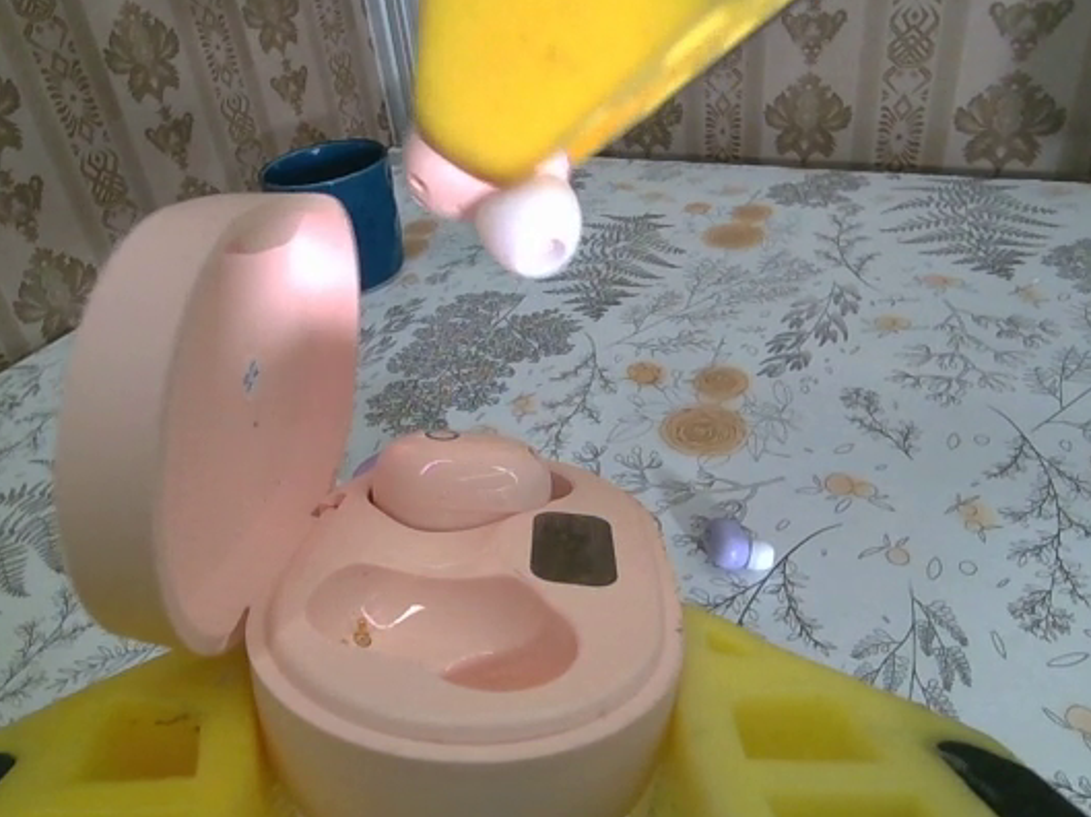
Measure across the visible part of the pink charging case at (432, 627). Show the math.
Actual size: about 5.8 cm
Endpoints: (95, 290), (621, 816)
Apparent size = sqrt((621 - 95)^2 + (816 - 290)^2) = 744 px
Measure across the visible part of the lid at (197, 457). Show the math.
Actual size: about 3.7 cm
Endpoints: (169, 646), (238, 197)
Apparent size = sqrt((238 - 169)^2 + (646 - 197)^2) = 454 px
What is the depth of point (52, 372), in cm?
53.3
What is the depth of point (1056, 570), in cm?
28.3
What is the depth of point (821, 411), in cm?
37.7
